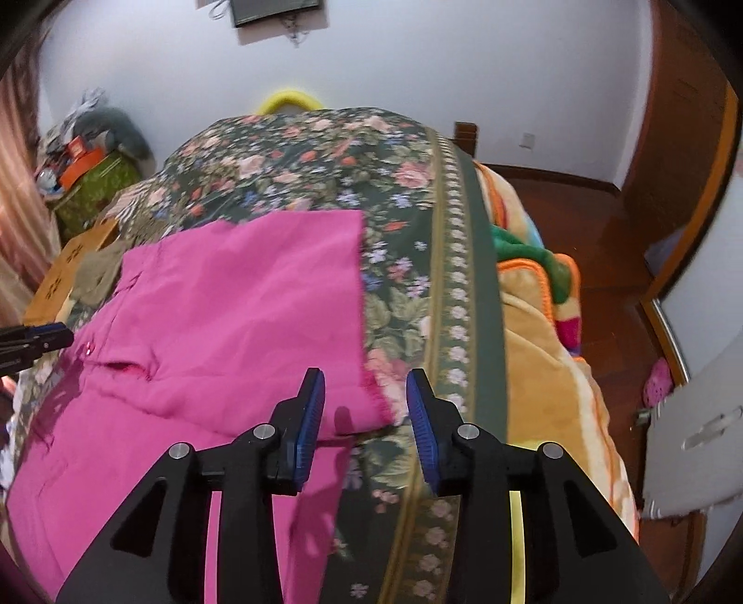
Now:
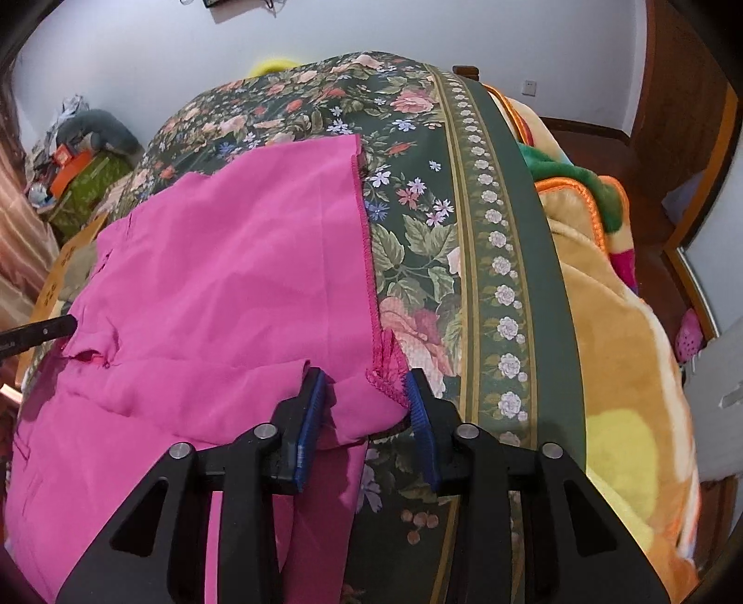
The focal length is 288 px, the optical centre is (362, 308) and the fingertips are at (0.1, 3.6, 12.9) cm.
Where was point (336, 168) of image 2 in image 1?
[343, 243]
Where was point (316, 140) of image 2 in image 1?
[329, 212]
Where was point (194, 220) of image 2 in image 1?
[223, 265]
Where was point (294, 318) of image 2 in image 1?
[306, 357]
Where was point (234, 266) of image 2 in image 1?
[260, 314]
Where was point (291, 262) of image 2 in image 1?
[305, 316]
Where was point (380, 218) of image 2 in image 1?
[374, 289]
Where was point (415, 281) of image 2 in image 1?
[394, 338]
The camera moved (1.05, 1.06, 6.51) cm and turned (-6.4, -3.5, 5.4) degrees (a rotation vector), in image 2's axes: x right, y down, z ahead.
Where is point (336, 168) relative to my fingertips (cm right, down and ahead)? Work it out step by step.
Same point in image 1: (343, 243)
Lens distortion: too large to triangulate
Depth by eye ≈ 18.3 cm
Right of the camera ≈ -1.8 cm
Down from the camera ≈ -9.7 cm
Offset = (right, down, depth) − fingertips = (-1.8, -9.7, 18.3) − (0.1, 3.6, 12.9) = (-1.9, -13.3, 5.4) cm
If I closed now, would that point be between the fingertips? no
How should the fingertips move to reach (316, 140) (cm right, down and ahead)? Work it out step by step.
Same point in image 1: (329, 212)
Lens distortion: too large to triangulate
Depth by eye ≈ 20.3 cm
Right of the camera ≈ -3.7 cm
Down from the camera ≈ -13.6 cm
Offset = (right, down, depth) − fingertips = (-3.7, -13.6, 20.3) − (0.1, 3.6, 12.9) = (-3.8, -17.2, 7.4) cm
If I closed now, would that point be between the fingertips? no
